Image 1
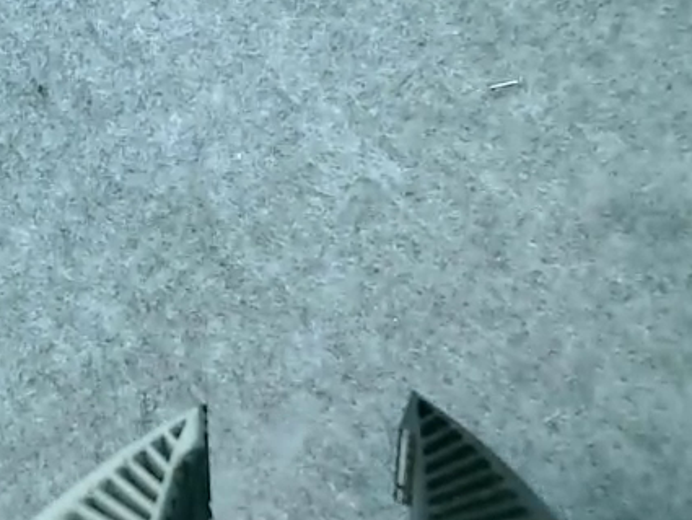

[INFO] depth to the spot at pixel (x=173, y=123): 0.242 m.
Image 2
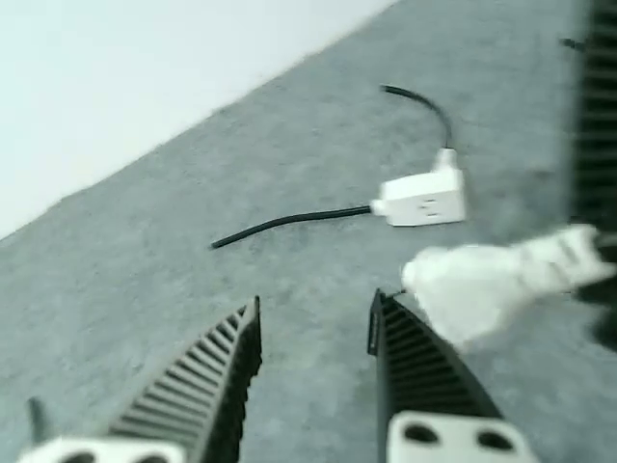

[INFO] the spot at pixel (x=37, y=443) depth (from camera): 0.281 m.
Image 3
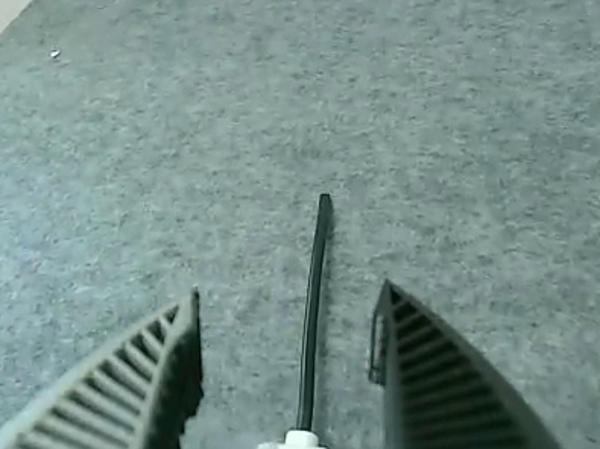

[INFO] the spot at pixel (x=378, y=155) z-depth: 0.355 m.
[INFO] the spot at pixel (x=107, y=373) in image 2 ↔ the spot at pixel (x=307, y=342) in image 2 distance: 0.144 m.
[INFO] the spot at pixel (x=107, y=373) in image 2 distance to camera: 0.299 m.
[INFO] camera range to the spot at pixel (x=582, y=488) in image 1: 0.189 m.
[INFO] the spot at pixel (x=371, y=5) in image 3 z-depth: 0.458 m.
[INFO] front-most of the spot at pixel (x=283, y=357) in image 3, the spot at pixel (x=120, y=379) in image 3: The spot at pixel (x=120, y=379) in image 3.
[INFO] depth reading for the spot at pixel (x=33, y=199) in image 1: 0.240 m.
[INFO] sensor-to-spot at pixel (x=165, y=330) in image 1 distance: 0.217 m.
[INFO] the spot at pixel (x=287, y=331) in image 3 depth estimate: 0.294 m.
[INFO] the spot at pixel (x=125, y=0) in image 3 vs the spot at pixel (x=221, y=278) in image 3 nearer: The spot at pixel (x=221, y=278) in image 3.
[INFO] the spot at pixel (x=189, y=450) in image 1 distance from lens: 0.112 m.
